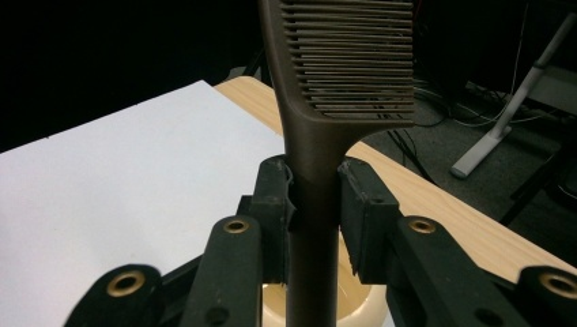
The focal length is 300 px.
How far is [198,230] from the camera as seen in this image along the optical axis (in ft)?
1.002

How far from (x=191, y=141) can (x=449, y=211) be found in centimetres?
34.4

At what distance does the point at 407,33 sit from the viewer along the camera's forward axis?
0.317 ft

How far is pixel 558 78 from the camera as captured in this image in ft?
3.700

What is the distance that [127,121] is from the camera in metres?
0.434

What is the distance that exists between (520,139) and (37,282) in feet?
5.961

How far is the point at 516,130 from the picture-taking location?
1.488 metres

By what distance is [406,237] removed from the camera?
66mm

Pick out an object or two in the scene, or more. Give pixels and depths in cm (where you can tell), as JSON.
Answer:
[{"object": "comb", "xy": [347, 61], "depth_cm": 9.4}, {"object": "cup", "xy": [340, 301]}]

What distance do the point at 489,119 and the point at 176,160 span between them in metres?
1.672

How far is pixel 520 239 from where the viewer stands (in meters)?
0.329

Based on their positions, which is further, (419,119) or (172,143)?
(419,119)

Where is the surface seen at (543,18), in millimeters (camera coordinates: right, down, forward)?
(1030, -585, 1181)

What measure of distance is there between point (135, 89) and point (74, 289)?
57.8 centimetres

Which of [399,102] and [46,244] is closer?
[399,102]

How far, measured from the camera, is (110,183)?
35.0 cm

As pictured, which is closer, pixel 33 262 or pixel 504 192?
pixel 33 262

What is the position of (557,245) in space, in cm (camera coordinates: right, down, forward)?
(96.8, 29.3, 105.3)
